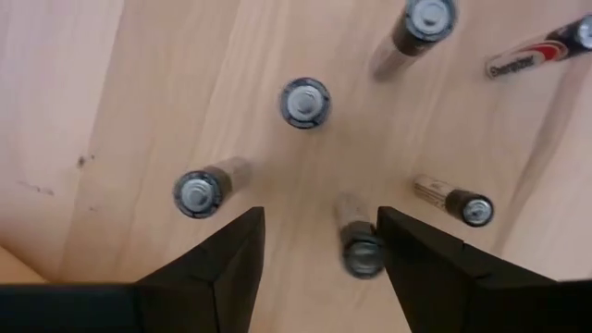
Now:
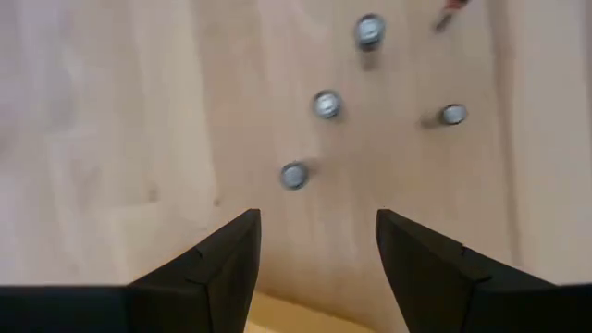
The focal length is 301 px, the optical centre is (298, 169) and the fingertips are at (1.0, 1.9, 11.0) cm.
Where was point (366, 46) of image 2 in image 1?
[410, 43]
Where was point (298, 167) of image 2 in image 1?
[209, 182]
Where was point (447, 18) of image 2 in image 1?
[515, 65]
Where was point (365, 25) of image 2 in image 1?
[427, 6]
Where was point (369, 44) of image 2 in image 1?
[416, 42]
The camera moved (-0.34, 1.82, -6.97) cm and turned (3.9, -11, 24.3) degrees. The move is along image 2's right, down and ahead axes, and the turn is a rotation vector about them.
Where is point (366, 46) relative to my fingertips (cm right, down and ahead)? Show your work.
In image 1: (410, 43)
Lens distortion: small
Without the rotation = (410, 43) rotated by (-3.9, 11, -24.3) degrees = (412, 9)
Disparity in x = 412 - 366 = 46 px
Pixels from centre = 412 - 298 = 114 px
Depth = (focal length · move right - pixels from centre · move ahead) / disparity = (301 · (-0.34) - 114 · (-6.97)) / 46 = (-102.34 - (-794.58)) / 46 = 692.24 / 46 = 15.0 cm
Right of the camera = (x - centre x) · depth / focal length = (366 - 298) · 15.0 / 301 = 3.4 cm
Down from the camera = (y - centre y) · depth / focal length = (46 - 169) · 15.0 / 301 = -6.1 cm
Offset = (right, down, depth) - fingertips = (3.4, -6.1, 15.0) - (1.0, 1.9, 11.0) = (2.4, -8.0, 4.0) cm
Between the fingers? no
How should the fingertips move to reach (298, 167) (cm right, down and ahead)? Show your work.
In image 1: (209, 182)
Lens distortion: small
Without the rotation = (209, 182) rotated by (-3.9, 11, -24.3) degrees = (284, 224)
Disparity in y = 224 - 167 = 57 px
Pixels from centre = 224 - 169 = 55 px
Depth = (focal length · move down - pixels from centre · move ahead) / disparity = (301 · 1.82 - 55 · (-6.97)) / 57 = (547.82 - (-383.35)) / 57 = 931.17 / 57 = 16.3 cm
Right of the camera = (x - centre x) · depth / focal length = (298 - 298) · 16.3 / 301 = 0.0 cm
Down from the camera = (y - centre y) · depth / focal length = (167 - 169) · 16.3 / 301 = -0.1 cm
Offset = (right, down, depth) - fingertips = (0.0, -0.1, 16.3) - (1.0, 1.9, 11.0) = (-1.0, -2.0, 5.3) cm
Between the fingers? no
